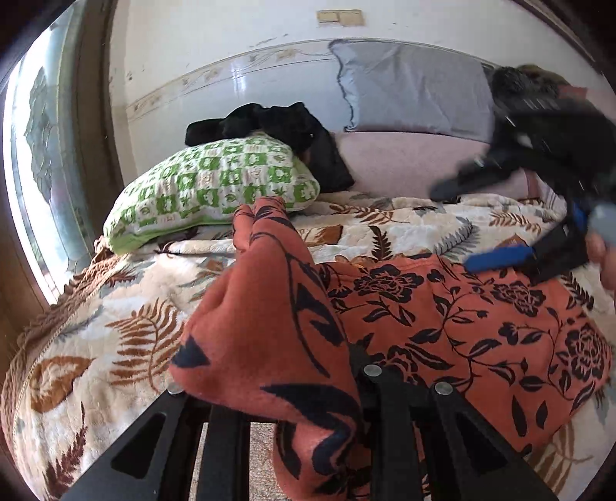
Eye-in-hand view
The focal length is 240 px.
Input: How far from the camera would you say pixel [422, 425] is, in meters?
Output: 0.060
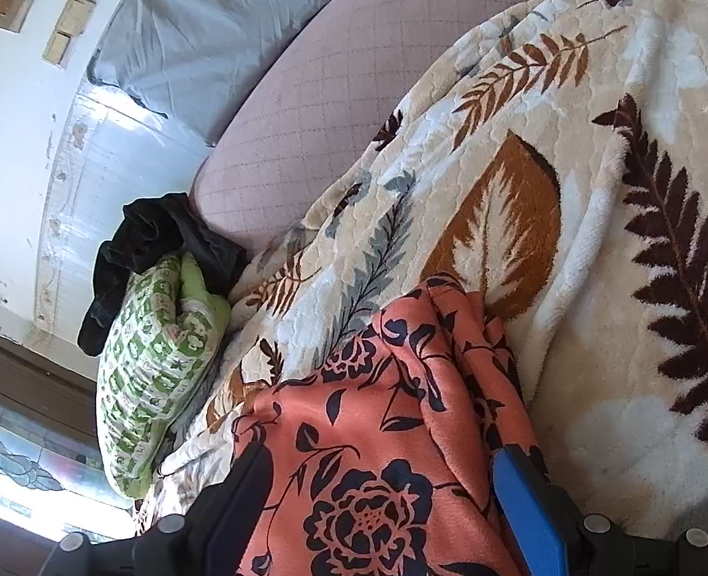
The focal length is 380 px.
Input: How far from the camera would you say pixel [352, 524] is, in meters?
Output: 0.146
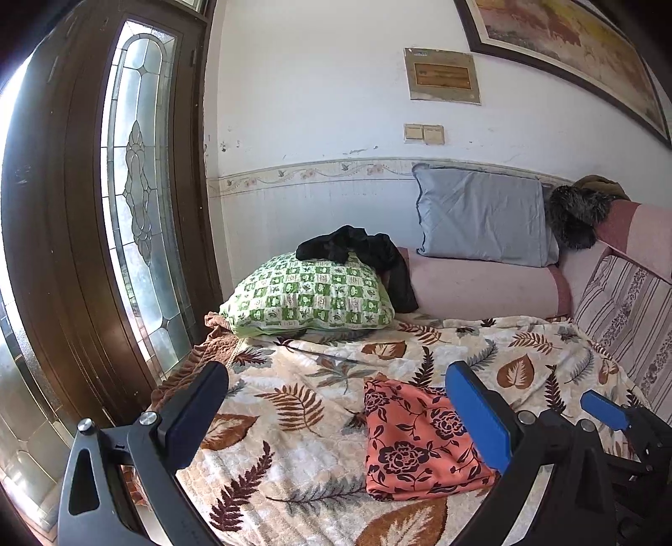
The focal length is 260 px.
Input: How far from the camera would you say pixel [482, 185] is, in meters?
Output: 0.834
